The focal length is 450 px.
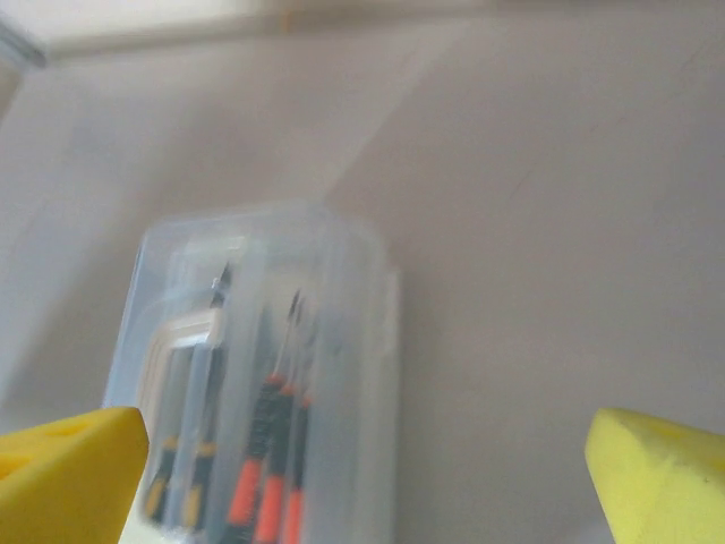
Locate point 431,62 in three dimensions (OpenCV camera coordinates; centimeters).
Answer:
(6.4, -18.9, 40.0)

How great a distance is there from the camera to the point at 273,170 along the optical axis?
43.0cm

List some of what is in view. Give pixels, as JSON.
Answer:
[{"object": "case", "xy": [340, 340]}]

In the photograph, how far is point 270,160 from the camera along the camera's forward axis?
43.6 centimetres

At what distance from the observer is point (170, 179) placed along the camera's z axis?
0.484 meters

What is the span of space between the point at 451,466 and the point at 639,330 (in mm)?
144

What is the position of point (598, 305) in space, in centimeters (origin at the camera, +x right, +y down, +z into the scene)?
(15.3, 2.1, 28.3)

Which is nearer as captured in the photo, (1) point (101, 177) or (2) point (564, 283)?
(2) point (564, 283)

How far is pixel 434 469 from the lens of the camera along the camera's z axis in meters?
0.286

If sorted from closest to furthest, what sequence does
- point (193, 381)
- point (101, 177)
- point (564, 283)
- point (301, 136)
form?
1. point (193, 381)
2. point (564, 283)
3. point (301, 136)
4. point (101, 177)

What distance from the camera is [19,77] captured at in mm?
718

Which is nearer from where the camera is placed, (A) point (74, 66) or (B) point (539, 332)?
(B) point (539, 332)

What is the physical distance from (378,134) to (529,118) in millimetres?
126

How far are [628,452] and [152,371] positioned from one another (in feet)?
0.774

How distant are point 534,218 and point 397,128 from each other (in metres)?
0.146

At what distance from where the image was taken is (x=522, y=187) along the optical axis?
329 mm

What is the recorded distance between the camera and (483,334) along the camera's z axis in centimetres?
30.2

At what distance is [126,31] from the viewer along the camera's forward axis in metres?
0.610
